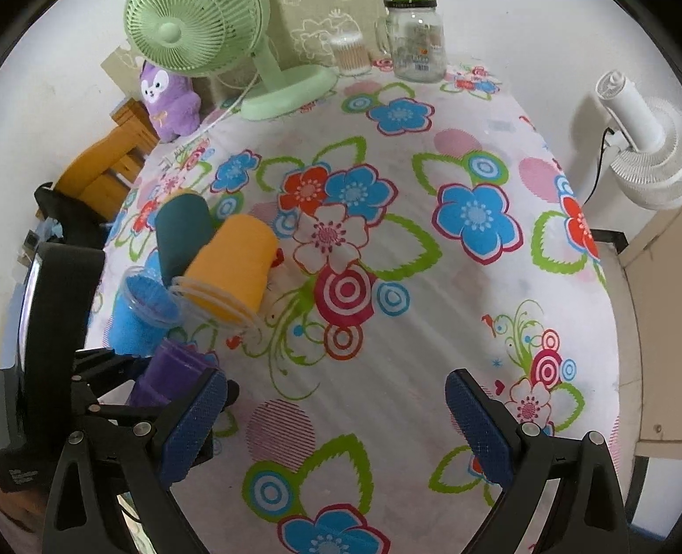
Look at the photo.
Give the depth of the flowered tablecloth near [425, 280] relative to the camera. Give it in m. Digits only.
0.197
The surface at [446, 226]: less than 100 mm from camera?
No.
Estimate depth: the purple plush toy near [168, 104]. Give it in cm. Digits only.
36.8
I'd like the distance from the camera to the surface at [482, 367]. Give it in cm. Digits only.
16.1
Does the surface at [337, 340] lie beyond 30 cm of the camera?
No.
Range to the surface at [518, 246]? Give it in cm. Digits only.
18.9
